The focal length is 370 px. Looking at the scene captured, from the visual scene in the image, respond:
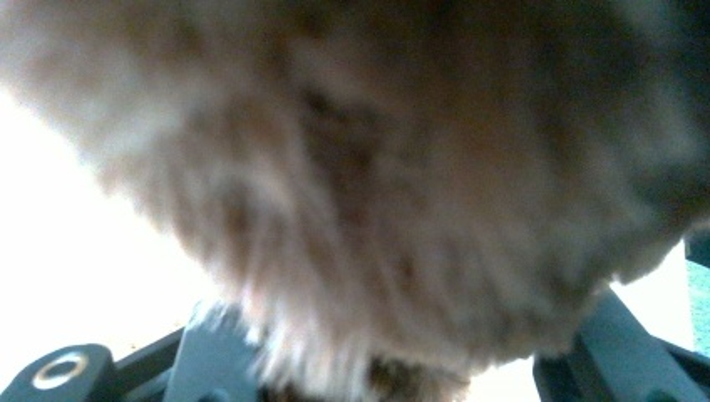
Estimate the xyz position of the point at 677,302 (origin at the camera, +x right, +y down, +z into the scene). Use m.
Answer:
(0.196, 0.062, 0.220)

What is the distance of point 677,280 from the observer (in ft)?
0.741

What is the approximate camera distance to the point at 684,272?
8.98 inches

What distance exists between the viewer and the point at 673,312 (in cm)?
21.6

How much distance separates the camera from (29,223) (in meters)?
0.225

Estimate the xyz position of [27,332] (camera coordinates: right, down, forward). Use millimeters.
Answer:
(-164, 66, 181)

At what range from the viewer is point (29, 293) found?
196 mm

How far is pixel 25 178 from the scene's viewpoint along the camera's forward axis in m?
0.249

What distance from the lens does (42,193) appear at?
0.791ft

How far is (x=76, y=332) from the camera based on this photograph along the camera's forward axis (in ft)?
0.599

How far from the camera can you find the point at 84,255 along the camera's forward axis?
213 mm
